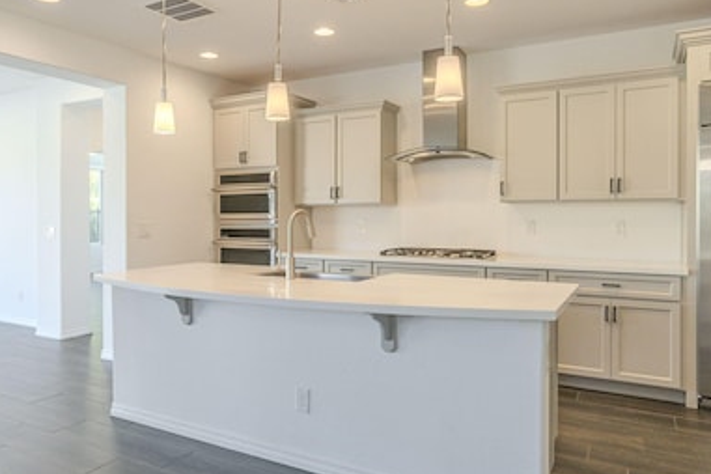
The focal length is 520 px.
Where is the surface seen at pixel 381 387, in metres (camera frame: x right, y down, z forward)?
(0.12, 0.70, 2.51)

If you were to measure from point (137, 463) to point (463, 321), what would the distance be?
6.09 ft

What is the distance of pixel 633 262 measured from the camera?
4054 mm

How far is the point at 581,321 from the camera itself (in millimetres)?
3843

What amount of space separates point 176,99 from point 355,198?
1958 millimetres

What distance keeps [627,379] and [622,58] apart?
7.94 ft

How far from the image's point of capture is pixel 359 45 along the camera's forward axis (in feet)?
14.4

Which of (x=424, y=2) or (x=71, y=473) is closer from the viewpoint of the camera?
(x=71, y=473)

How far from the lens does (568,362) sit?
3909 millimetres

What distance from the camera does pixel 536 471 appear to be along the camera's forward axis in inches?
87.4

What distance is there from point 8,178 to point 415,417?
614cm

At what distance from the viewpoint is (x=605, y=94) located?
12.9 feet

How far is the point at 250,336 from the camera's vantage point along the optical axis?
2.87 m

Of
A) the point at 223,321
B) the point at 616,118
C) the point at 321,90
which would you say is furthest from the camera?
the point at 321,90

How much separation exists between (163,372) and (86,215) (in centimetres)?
320

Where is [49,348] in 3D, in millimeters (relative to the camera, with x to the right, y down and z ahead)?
(-2996, 1075, 5087)

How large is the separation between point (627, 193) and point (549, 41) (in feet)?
4.60

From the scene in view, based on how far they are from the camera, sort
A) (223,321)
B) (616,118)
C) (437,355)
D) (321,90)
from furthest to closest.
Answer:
(321,90)
(616,118)
(223,321)
(437,355)

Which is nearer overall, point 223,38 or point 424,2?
point 424,2

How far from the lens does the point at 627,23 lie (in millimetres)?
3887

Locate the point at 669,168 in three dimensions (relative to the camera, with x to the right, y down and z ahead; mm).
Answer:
(2249, -499, 3812)

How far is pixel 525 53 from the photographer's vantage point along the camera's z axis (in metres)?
4.43

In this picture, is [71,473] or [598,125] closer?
[71,473]
